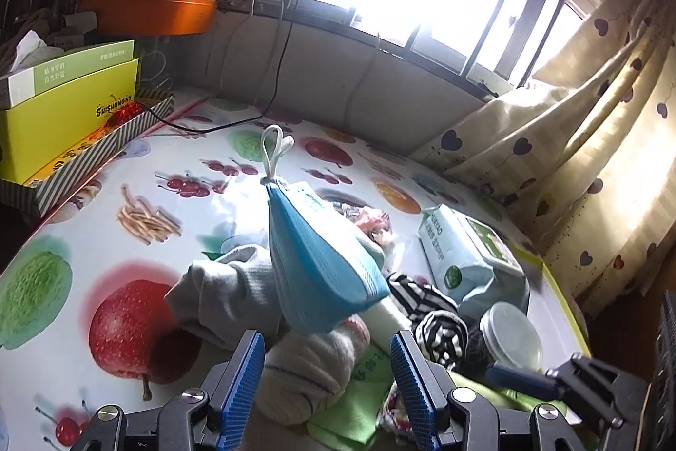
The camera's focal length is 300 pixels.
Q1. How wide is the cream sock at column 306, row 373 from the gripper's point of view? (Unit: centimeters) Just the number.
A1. 4.7

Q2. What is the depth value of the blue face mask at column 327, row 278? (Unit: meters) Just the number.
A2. 0.145

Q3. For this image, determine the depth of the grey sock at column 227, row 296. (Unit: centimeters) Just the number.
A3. 16.9

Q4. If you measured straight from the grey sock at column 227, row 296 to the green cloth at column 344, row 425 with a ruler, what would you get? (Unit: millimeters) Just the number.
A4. 109

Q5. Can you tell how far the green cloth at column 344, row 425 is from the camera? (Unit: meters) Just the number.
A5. 0.169

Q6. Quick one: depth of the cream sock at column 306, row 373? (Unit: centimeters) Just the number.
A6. 15.1

